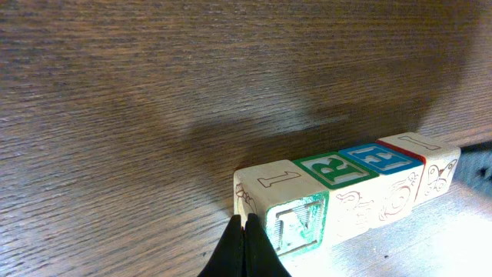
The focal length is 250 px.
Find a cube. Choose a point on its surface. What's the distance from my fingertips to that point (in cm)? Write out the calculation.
Where the fingertips would meet: pixel (244, 227), depth ~ 9.5 cm
Cube: pixel (436, 153), depth ~ 12.7 cm
Ahead = object depth - fingertip depth = 12.7 - 9.5 = 3.2 cm
Right of the fingertips ~ 9.8 cm
Down from the fingertips ~ -2.6 cm
Straight-line distance = sqrt(ahead**2 + right**2 + down**2) = sqrt(3.2**2 + 9.8**2 + (-2.6)**2) = 10.6 cm
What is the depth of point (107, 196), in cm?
9.3
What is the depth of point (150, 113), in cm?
9.0
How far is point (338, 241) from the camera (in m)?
0.114
